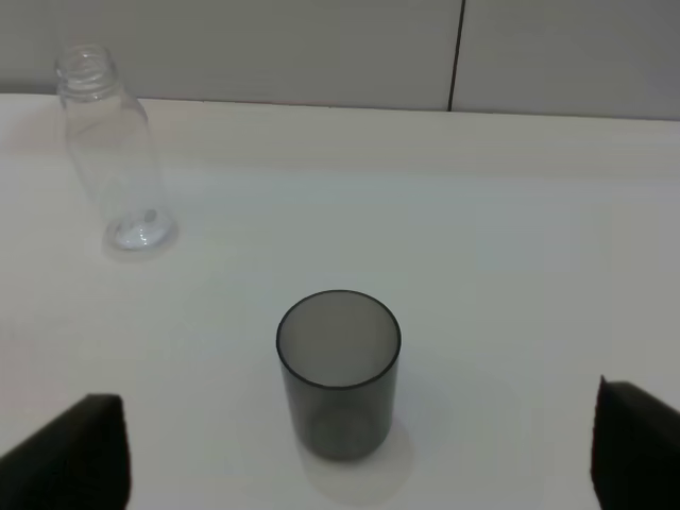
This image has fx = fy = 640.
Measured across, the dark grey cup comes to 0.064 meters.
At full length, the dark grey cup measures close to 0.105 meters.
